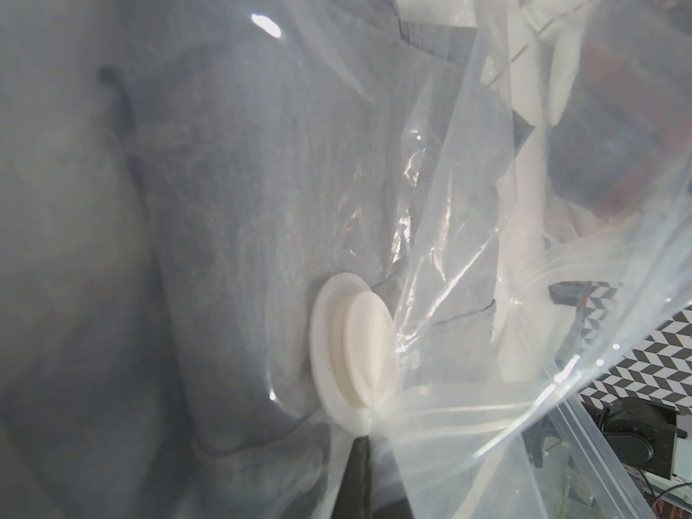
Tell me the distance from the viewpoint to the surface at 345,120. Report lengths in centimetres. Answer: 9.1 cm, roughly.
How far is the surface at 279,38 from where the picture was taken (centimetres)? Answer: Depth: 6.9 cm.
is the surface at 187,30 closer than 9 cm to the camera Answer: yes
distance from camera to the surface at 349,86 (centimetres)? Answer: Depth: 9.2 cm.
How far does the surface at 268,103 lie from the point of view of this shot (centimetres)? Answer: Around 6.7 cm.
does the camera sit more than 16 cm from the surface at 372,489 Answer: no
